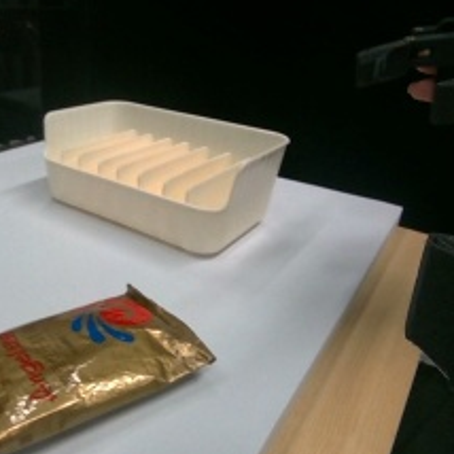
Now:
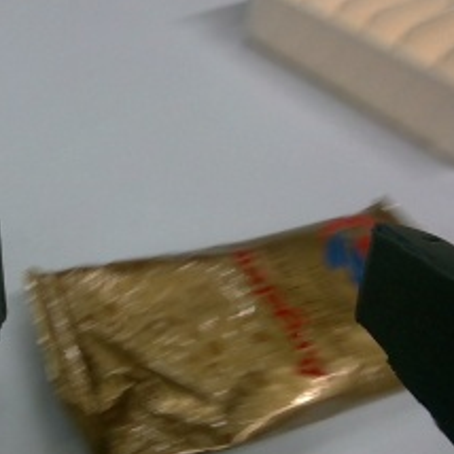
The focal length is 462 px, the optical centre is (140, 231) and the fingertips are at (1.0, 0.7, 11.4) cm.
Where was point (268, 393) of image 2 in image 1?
[5, 417]
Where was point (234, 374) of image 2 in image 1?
out of view
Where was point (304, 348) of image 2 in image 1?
[37, 384]
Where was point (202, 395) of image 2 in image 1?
out of view
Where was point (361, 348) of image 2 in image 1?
[86, 376]
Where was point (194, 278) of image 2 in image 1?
out of view
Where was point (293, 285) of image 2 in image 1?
[42, 345]
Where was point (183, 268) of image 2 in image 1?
out of view
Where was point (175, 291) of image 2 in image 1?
out of view
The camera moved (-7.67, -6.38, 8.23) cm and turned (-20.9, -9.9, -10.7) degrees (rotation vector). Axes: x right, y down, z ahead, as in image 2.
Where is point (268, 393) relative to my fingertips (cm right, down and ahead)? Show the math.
In image 1: (5, 417)
Lens distortion: small
Corrected for the turn = (5, 417) rotated by (20.9, 9.9, 10.7) degrees = (81, 219)
Disparity in x = 81 - 268 = -187 px
Pixels from centre = 81 - 140 = -59 px
Depth = (focal length × move right - pixels from centre × move ahead) / disparity = (462 × (-7.67) - (-59) × 8.23) / (-187) = (-3543.54 - (-485.57)) / (-187) = -3057.97 / (-187) = 16.4 cm
Right of the camera = (x - centre x) × depth / focal length = (268 - 140) × 16.4 / 462 = 4.5 cm
Down from the camera = (y - centre y) × depth / focal length = (393 - 231) × 16.4 / 462 = 5.8 cm
Offset = (right, down, depth) - fingertips = (4.5, 5.8, 16.4) - (1.0, 0.7, 11.4) = (3.5, 5.1, 5.0) cm
Would the fingertips close on that exact spot? no
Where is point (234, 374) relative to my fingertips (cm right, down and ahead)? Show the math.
In image 1: out of view, so can't triangulate
Depth ≈ 16.7 cm
Right of the camera = (x - centre x) × depth / focal length = (234 - 140) × 16.7 / 462 = 3.4 cm
Down from the camera = (y - centre y) × depth / focal length = (374 - 231) × 16.7 / 462 = 5.2 cm
Offset = (right, down, depth) - fingertips = (3.4, 5.2, 16.7) - (1.0, 0.7, 11.4) = (2.4, 4.5, 5.3) cm
Would the fingertips close on that exact spot? no
